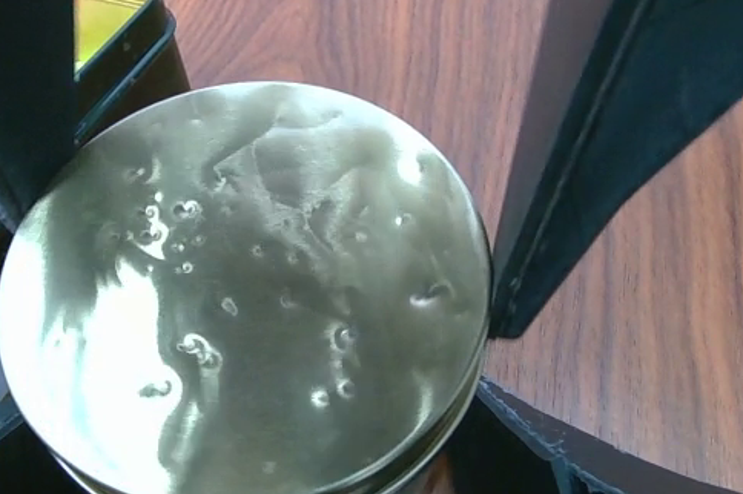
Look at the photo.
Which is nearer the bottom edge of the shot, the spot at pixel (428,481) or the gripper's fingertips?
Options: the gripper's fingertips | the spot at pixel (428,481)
the spot at pixel (428,481)

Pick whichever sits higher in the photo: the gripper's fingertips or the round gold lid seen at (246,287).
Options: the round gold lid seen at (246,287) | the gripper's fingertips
the round gold lid seen at (246,287)

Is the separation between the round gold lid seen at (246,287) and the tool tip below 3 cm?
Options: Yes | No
No

